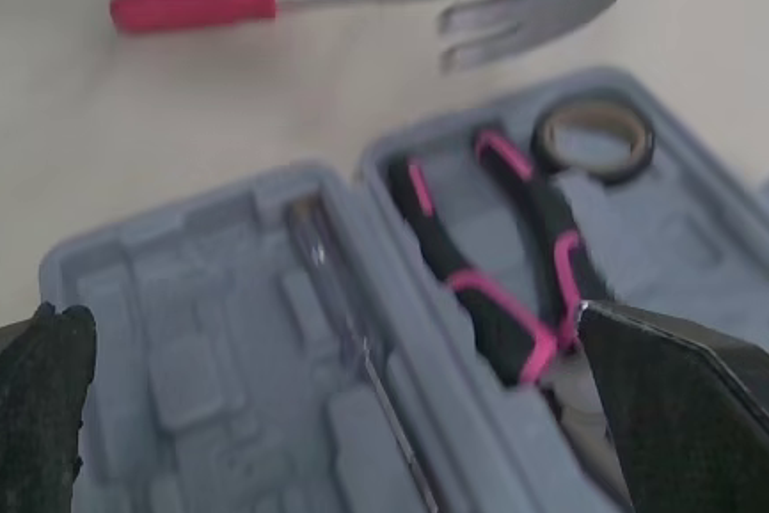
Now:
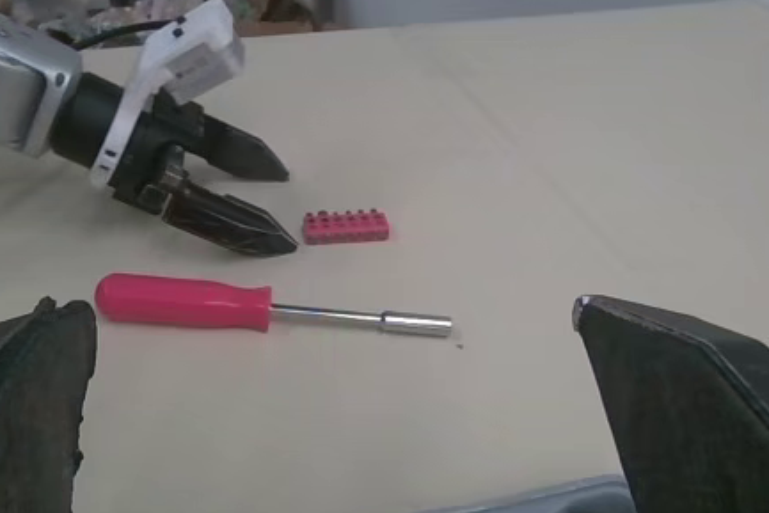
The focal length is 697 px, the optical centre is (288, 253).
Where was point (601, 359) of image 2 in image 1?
on the gripper
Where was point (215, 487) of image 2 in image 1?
[250, 140]
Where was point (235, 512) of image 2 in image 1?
[270, 154]
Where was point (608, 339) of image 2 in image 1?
on the gripper
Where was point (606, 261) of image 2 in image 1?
out of view
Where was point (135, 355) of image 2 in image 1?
[157, 56]
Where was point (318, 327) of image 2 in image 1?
[320, 5]
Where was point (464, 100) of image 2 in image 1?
out of view
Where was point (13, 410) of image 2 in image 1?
on the gripper
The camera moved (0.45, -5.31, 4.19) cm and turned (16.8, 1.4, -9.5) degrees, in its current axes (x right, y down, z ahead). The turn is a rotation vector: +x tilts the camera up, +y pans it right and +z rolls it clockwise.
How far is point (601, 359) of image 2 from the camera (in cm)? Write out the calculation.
Match in image 1: it moves with the camera, so can't triangulate
Estimated depth ≈ 9.7 cm
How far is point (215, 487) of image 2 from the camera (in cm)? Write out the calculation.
Match in image 1: (250, 140)
Lens distortion: small
Without the rotation = (250, 140) rotated by (-16.8, -1.4, 9.5) degrees = (235, 339)
Shift in y = 339 - 487 = -148 px
Pixels from centre = 339 - 253 = 86 px
Depth = (focal length × move down - pixels from centre × move ahead) / shift = (697 × (-5.31) - 86 × 4.19) / (-148) = (-3701.07 - 360.34) / (-148) = -4061.41 / (-148) = 27.4 cm
